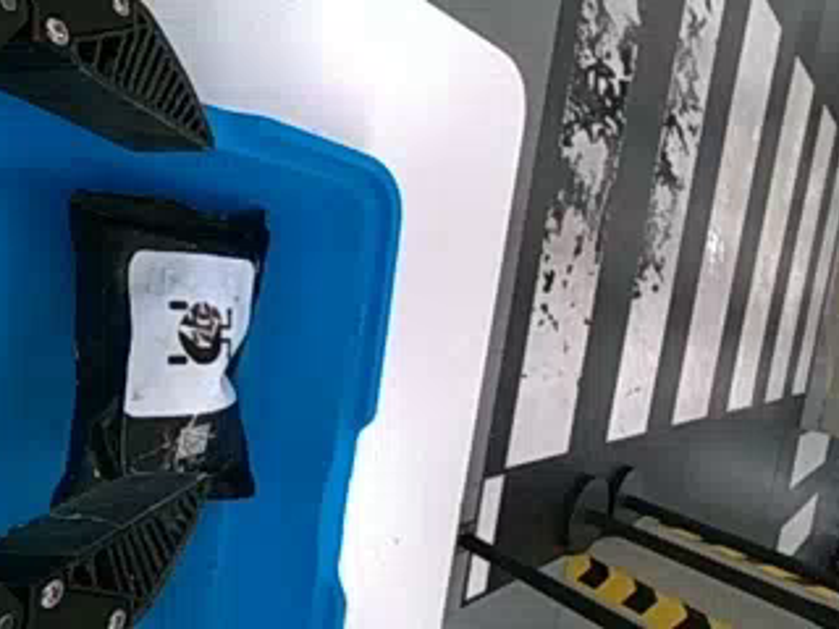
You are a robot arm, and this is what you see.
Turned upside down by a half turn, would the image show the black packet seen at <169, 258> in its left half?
no
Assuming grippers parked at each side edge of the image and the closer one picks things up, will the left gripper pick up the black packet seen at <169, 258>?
yes
